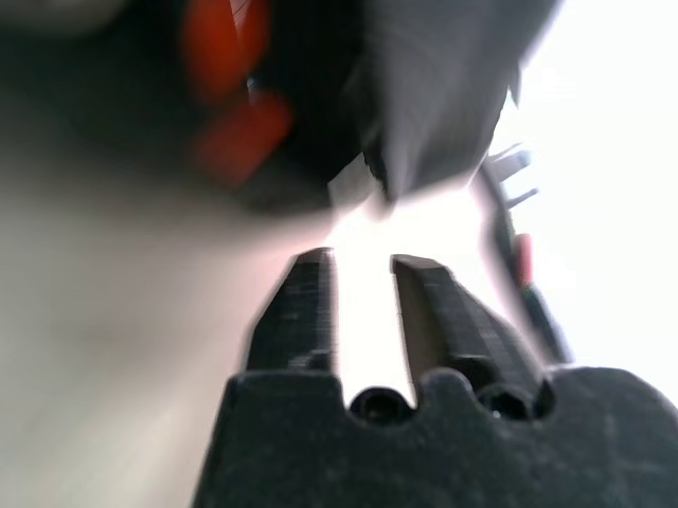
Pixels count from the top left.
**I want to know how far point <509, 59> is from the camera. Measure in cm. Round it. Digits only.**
14

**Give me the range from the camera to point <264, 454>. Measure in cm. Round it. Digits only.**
5

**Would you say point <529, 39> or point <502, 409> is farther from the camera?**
point <529, 39>

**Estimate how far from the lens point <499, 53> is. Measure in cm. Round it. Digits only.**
14

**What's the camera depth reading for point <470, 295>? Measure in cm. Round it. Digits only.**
9

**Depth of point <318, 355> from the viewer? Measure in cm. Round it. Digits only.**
7

